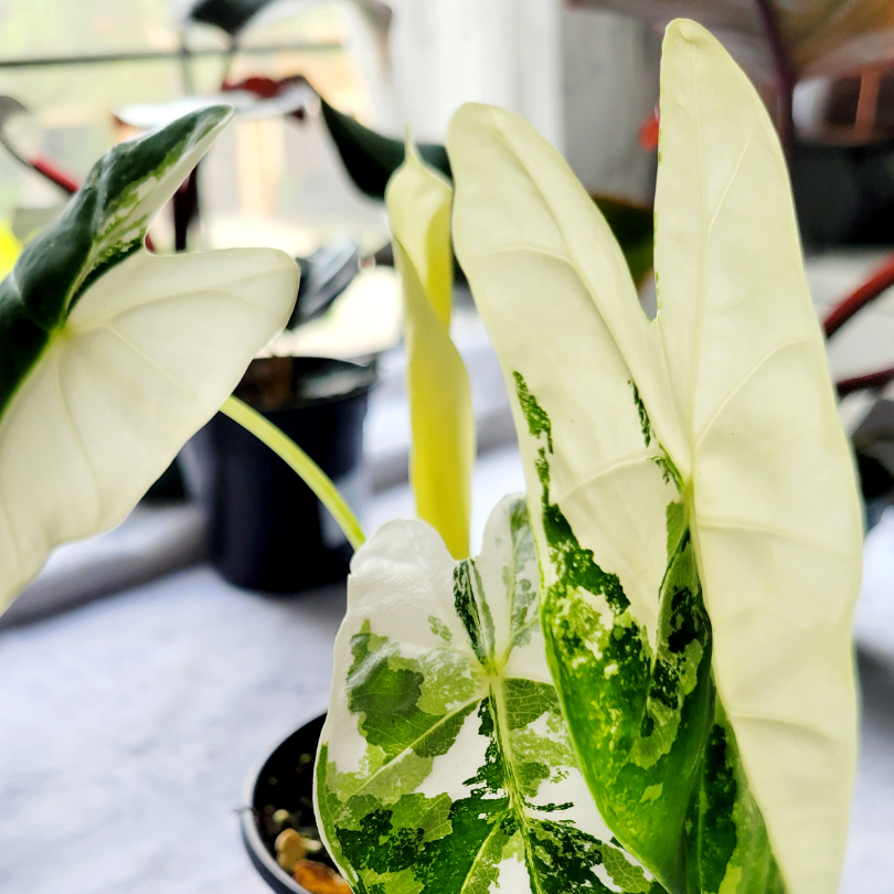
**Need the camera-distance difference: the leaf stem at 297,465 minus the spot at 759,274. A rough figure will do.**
12 centimeters

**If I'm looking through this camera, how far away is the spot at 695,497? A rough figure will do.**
28 centimeters

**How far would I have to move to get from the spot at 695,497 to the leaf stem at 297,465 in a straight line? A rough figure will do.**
14 centimeters

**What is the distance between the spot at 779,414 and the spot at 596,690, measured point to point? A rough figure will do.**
6 centimeters

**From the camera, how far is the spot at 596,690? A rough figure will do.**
29 centimeters

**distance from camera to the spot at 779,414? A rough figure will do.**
27 centimeters

